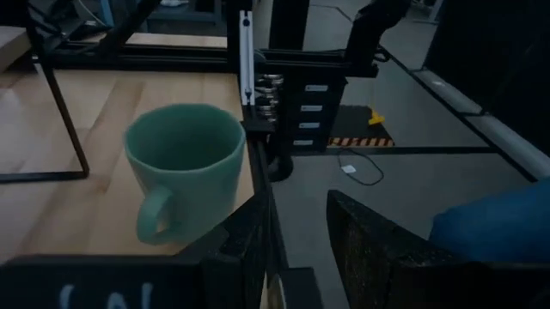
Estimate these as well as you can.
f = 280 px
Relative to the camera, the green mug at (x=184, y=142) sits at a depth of two hundred fifty millimetres.
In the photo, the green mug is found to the left of the gripper.
